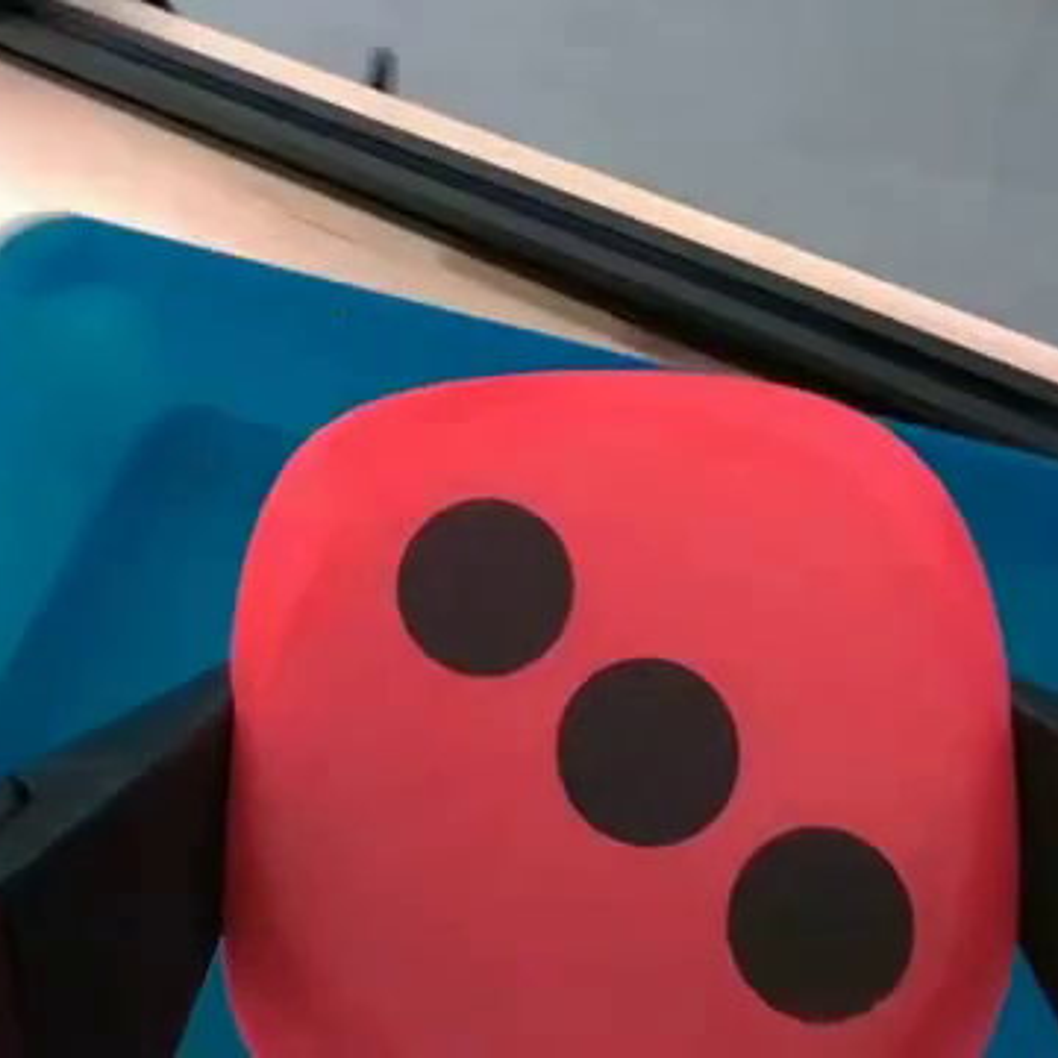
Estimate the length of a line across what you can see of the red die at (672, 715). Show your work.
Real size ~ 7.1 cm
Endpoints: (236, 715), (1006, 715)
Size in pixels = 1006 - 236 = 770 px
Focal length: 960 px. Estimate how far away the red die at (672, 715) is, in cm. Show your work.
Distance from the camera = focal length * real size / size in pixels = 960 * 7.1 / 770 = 8.9 cm
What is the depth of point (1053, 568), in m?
0.180
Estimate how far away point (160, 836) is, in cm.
7.8
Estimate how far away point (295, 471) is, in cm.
9.2
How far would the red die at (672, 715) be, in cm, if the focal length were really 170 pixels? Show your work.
Distance from the camera = focal length * real size / size in pixels = 170 * 7.1 / 770 = 1.6 cm
